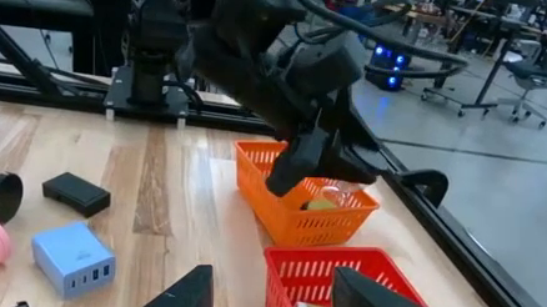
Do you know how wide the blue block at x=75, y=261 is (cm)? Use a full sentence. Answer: The breadth of the blue block at x=75, y=261 is about 5.3 cm.
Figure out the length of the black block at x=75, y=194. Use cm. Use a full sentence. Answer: The span of the black block at x=75, y=194 along its longest direction is 6.6 cm.
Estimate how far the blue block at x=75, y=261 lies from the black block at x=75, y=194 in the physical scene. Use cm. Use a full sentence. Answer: The Euclidean distance from the black block at x=75, y=194 to the blue block at x=75, y=261 measures 11.7 cm.
